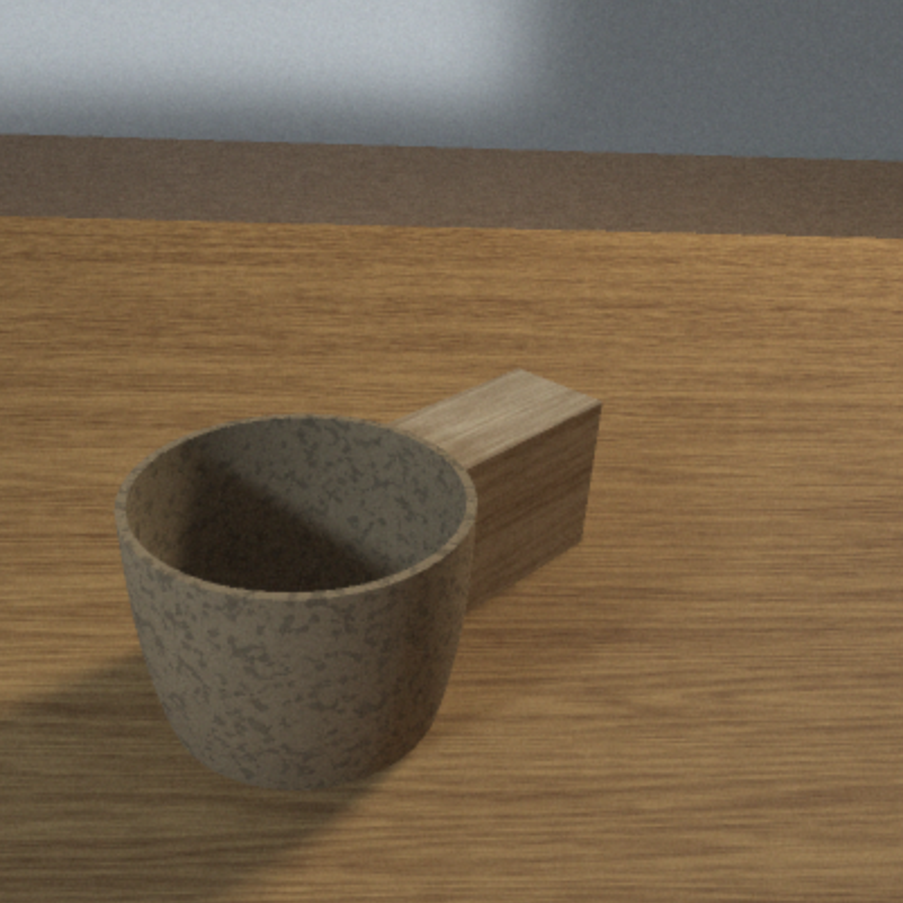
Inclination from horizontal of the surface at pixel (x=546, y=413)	1 degree
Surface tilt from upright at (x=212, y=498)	2 degrees
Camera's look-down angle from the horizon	28 degrees
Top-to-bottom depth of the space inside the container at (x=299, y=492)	86 millimetres
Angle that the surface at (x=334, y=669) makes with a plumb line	2 degrees
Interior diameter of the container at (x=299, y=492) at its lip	115 millimetres
